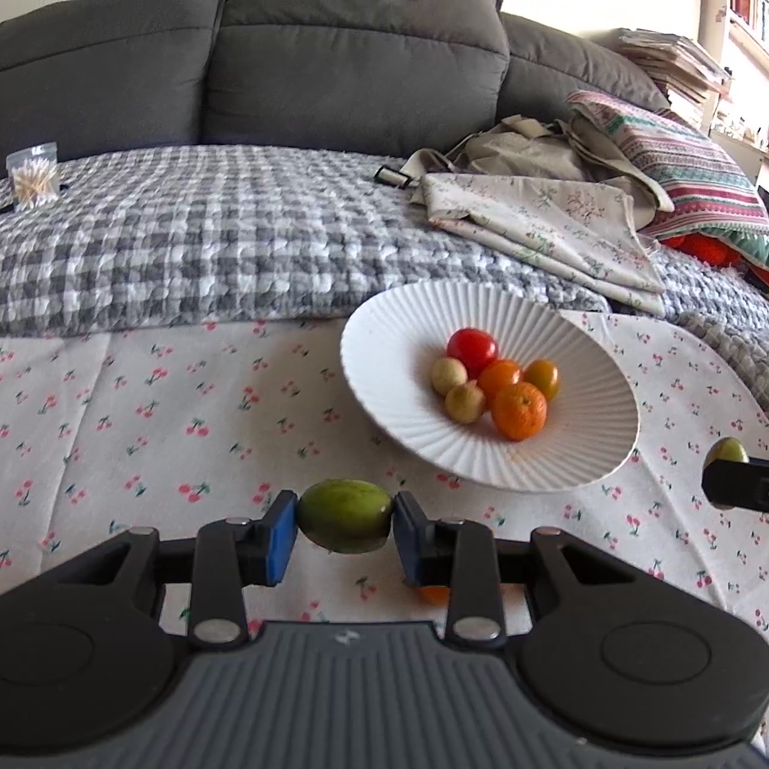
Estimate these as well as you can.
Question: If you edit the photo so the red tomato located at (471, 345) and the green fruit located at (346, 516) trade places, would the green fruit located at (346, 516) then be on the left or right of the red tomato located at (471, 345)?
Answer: Right.

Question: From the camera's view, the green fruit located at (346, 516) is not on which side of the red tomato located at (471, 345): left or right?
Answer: Right.

